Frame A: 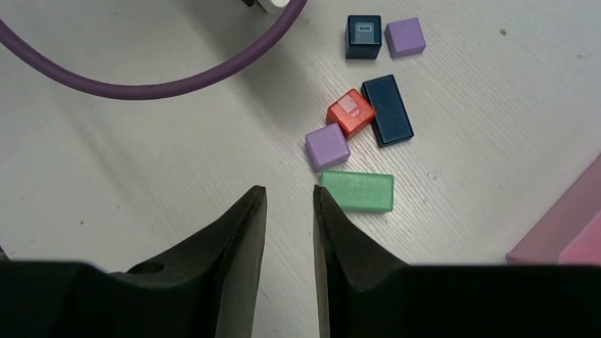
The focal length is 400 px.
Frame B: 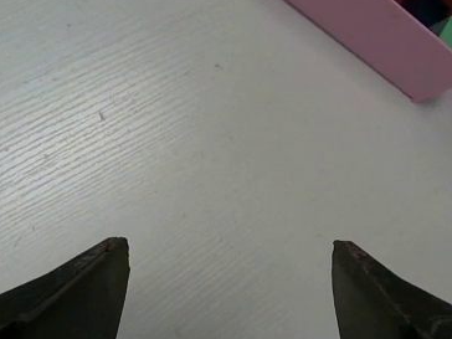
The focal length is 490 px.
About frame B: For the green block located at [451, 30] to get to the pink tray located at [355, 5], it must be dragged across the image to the left.
